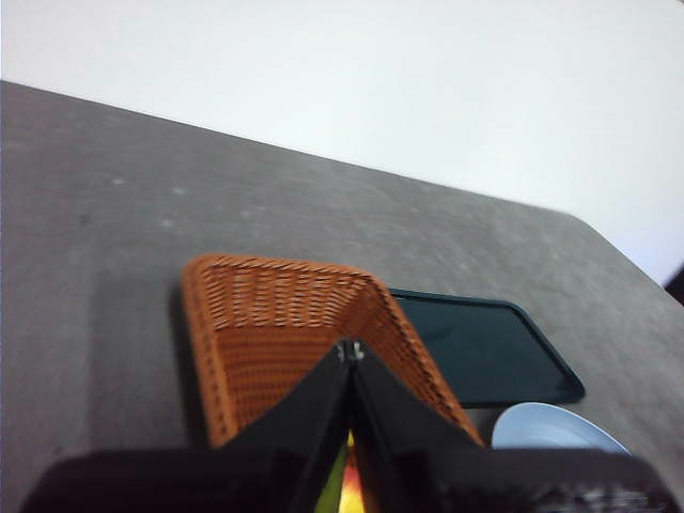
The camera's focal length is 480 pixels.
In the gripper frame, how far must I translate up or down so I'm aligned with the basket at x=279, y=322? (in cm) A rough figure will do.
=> down: 14
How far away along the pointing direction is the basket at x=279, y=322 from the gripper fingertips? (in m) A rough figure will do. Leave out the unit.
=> 0.29
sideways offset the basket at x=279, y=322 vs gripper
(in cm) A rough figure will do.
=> left: 7
